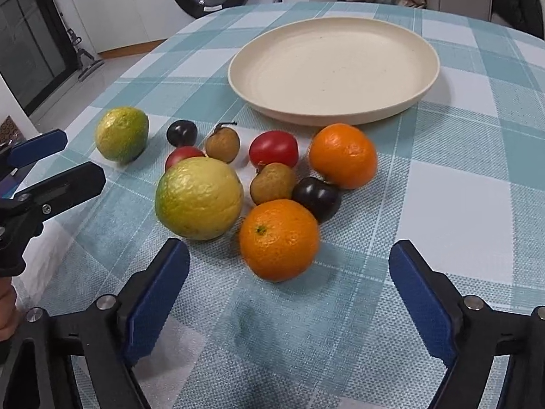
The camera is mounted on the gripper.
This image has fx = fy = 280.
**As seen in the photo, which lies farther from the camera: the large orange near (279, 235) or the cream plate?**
The cream plate.

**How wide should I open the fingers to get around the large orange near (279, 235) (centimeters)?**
About 3.7 cm.

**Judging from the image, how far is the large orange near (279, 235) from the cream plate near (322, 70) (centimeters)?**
About 19.3 cm.

